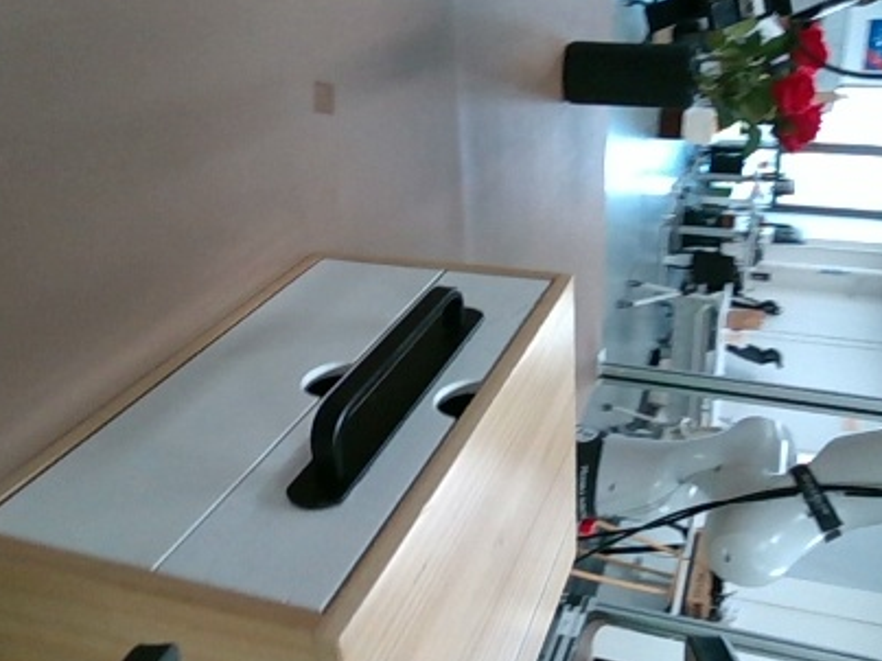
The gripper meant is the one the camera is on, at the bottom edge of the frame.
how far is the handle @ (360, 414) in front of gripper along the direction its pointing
24.8 centimetres from the fingertips.
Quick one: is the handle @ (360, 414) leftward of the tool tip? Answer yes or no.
Yes.
